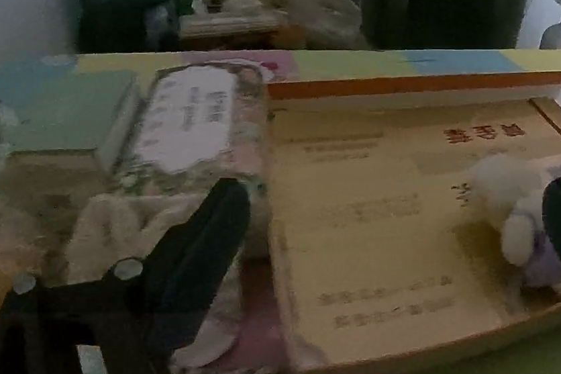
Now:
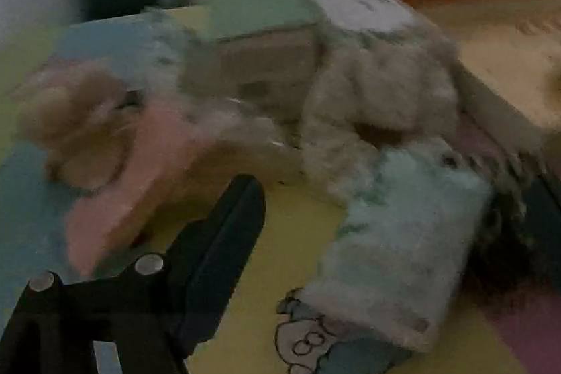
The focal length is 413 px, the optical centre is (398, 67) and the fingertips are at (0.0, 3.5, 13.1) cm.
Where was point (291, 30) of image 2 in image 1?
[76, 153]
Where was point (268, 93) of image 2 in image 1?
[71, 205]
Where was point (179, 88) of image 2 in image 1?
out of view
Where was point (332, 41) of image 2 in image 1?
[119, 171]
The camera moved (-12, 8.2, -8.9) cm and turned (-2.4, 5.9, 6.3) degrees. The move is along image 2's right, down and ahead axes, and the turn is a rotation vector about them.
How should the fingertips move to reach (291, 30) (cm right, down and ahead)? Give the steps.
In image 1: (76, 153)
Lens distortion: too large to triangulate
Estimated depth ≈ 23.7 cm
Right of the camera ≈ -6.3 cm
Down from the camera ≈ -2.2 cm
Offset = (right, down, depth) − fingertips = (-6.3, -2.2, 23.7) − (0.0, 3.5, 13.1) = (-6.3, -5.7, 10.6) cm
If I closed now, would that point be between the fingertips? no
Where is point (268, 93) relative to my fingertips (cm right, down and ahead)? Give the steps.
In image 1: (71, 205)
Lens distortion: too large to triangulate
Estimated depth ≈ 24.3 cm
Right of the camera ≈ -7.9 cm
Down from the camera ≈ 1.6 cm
Offset = (right, down, depth) − fingertips = (-7.9, 1.6, 24.3) − (0.0, 3.5, 13.1) = (-7.9, -1.9, 11.2) cm
If I closed now, would that point be between the fingertips? no
